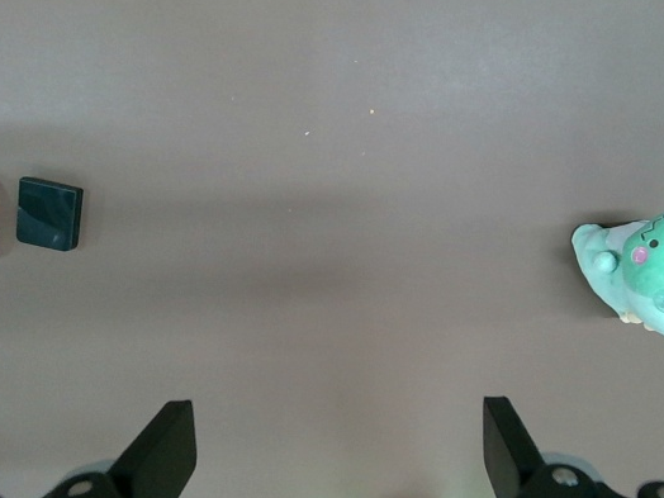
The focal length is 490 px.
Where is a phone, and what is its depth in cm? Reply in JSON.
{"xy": [51, 212], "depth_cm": 61.3}
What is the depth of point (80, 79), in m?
0.592
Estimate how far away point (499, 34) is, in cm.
55.9
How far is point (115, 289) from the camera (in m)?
0.651
